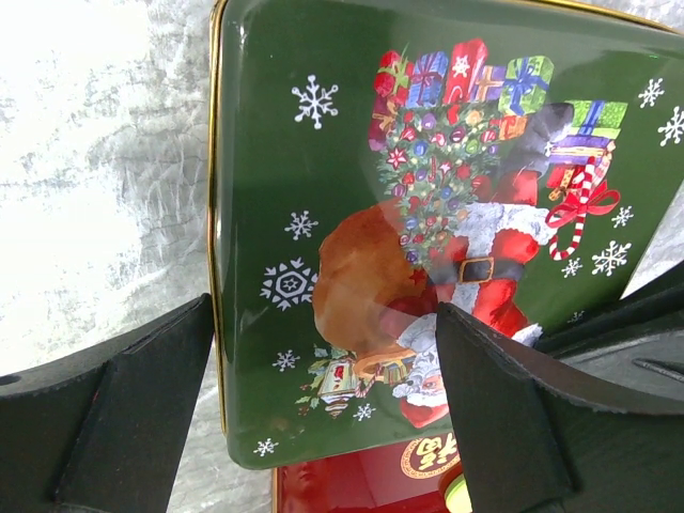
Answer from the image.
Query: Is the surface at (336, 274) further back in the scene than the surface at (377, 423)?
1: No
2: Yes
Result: 1
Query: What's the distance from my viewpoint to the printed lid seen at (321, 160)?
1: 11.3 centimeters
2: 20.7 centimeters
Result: 1
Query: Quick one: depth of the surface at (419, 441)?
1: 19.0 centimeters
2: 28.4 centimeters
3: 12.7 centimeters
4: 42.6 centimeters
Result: 2
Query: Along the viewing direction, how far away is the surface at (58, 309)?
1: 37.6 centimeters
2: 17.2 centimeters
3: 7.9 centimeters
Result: 2
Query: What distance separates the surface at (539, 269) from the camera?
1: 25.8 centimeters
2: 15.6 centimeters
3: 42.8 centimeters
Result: 2
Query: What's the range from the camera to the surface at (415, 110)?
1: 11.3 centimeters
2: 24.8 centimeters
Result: 1
